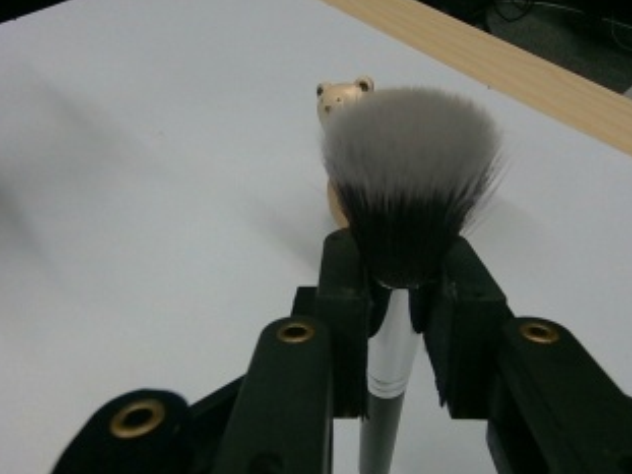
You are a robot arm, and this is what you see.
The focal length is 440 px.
what is distance of the spot at pixel (539, 251) to the camera
(Unit: inches) Leave out the unit.
=> 10.3
farther from camera: the spot at pixel (204, 422) than the spot at pixel (535, 90)? (yes/no)
=> No
delta depth the spot at pixel (127, 165) vs the spot at pixel (311, 332), in inches? Leave out the unit.
=> 10.3
Need the closer of the spot at pixel (500, 104) and the spot at pixel (480, 149) to the camera.
=> spot at pixel (480, 149)
